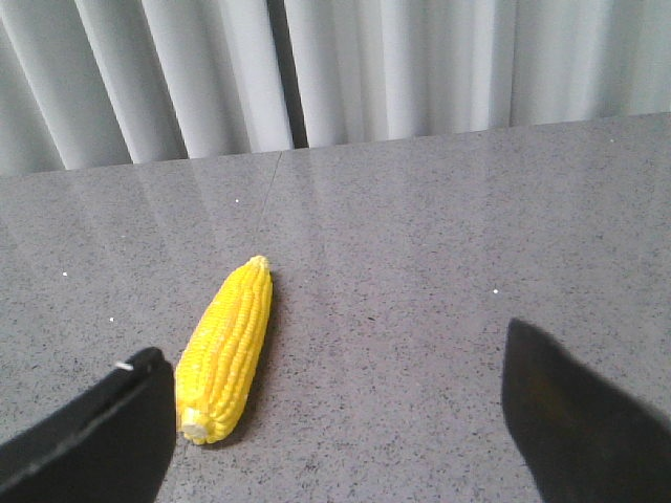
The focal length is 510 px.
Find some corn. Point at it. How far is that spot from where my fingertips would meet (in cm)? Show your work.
Where the fingertips would meet: at (345, 381), depth ≈ 11.7 cm
Corn: at (215, 369), depth ≈ 33.3 cm
Ahead = object depth − fingertip depth = 33.3 − 11.7 = 21.6 cm
Right of the fingertips ≈ -7.8 cm
Down from the fingertips ≈ 5.2 cm
Straight-line distance = √(ahead² + right² + down²) = √(21.6² + (-7.8)² + 5.2²) = 23.5 cm
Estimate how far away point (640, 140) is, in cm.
62.0
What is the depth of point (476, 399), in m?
0.346
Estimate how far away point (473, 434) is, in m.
0.325
